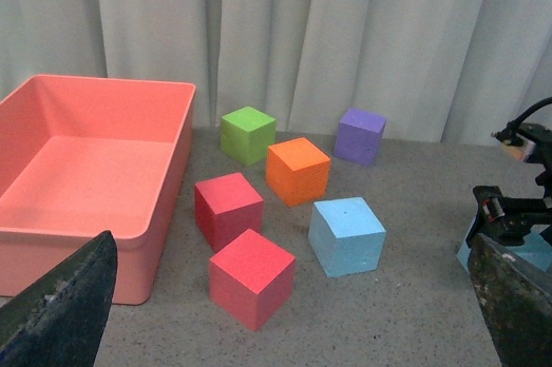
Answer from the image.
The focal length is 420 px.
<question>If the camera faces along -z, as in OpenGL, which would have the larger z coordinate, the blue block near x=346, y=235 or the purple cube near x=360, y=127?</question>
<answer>The blue block</answer>
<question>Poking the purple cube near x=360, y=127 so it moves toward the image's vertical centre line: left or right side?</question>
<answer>Right</answer>
